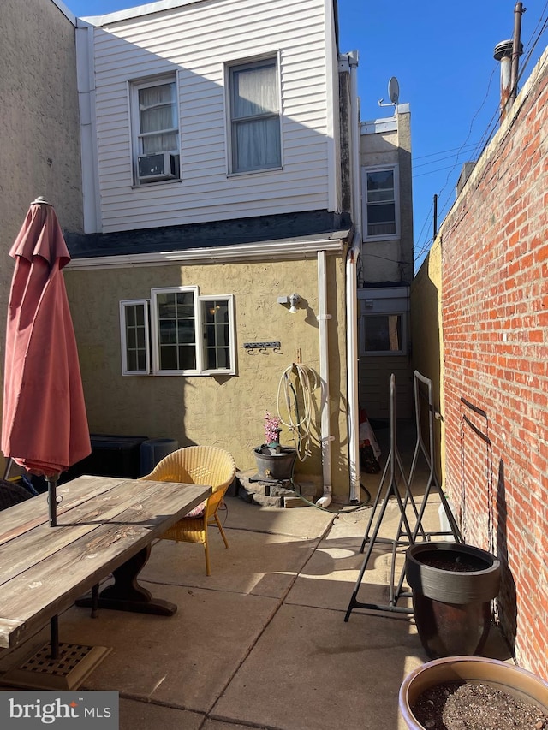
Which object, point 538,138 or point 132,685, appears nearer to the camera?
point 538,138

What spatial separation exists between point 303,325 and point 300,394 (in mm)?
898

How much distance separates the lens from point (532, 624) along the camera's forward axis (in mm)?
2576

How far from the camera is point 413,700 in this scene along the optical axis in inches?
81.9

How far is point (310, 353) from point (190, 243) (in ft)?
8.57

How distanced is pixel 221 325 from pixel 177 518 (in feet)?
12.9

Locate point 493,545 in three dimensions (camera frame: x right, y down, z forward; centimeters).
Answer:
(148, 121, 344)

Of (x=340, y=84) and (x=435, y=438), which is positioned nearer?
(x=435, y=438)

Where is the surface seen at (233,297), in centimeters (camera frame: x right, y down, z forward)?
(-54, -91, 686)

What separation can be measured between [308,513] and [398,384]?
705 cm

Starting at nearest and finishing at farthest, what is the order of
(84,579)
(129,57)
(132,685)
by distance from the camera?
1. (84,579)
2. (132,685)
3. (129,57)

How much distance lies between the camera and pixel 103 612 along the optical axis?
3744mm

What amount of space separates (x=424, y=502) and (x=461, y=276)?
2080mm

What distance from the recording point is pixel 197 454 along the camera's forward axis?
4.90 metres

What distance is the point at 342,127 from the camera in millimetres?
8531

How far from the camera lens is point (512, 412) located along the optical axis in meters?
2.93

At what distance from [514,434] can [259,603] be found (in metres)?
2.22

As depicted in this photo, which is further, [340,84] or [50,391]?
[340,84]

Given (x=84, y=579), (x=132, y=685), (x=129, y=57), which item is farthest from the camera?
(x=129, y=57)

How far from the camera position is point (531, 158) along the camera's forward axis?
8.36 feet

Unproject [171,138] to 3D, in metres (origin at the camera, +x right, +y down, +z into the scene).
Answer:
(-1.66, -3.69, 8.32)

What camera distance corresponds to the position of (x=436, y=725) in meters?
2.00

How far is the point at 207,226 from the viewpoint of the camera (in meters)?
7.98
